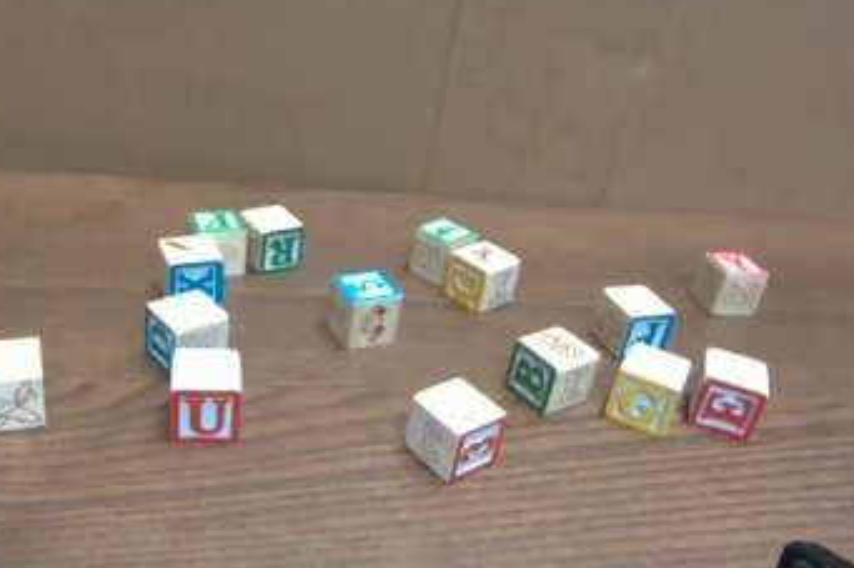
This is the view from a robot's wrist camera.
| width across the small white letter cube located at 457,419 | 5 cm |
